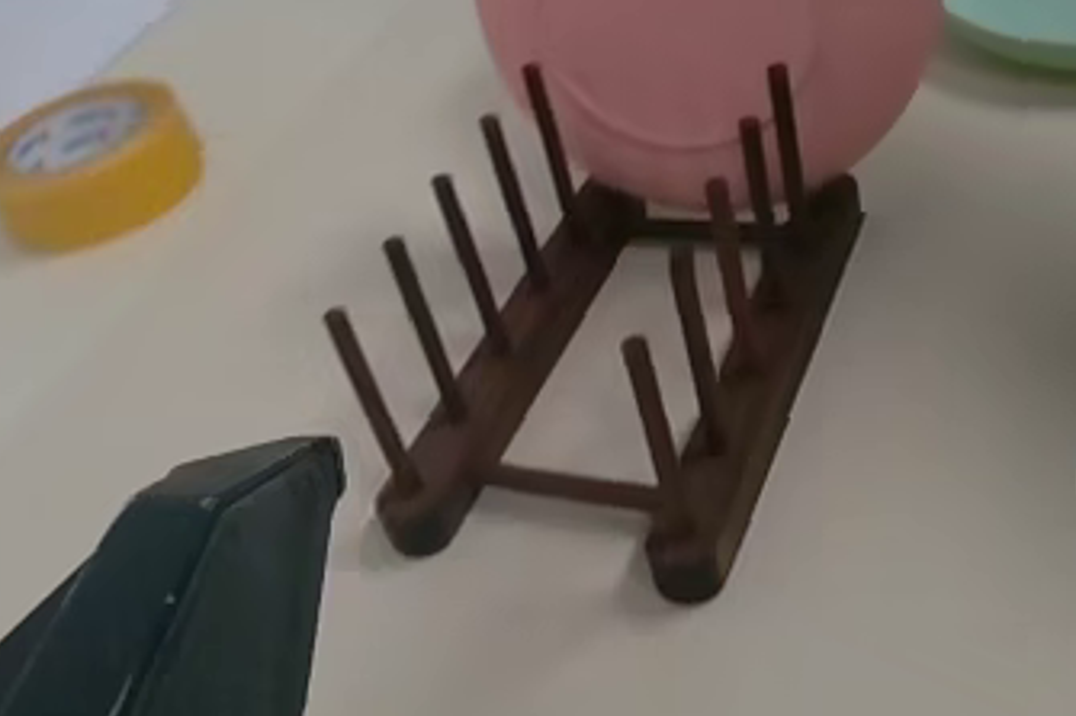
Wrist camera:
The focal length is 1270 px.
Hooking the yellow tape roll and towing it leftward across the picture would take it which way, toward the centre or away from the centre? away from the centre
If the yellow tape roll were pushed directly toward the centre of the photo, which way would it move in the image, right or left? right
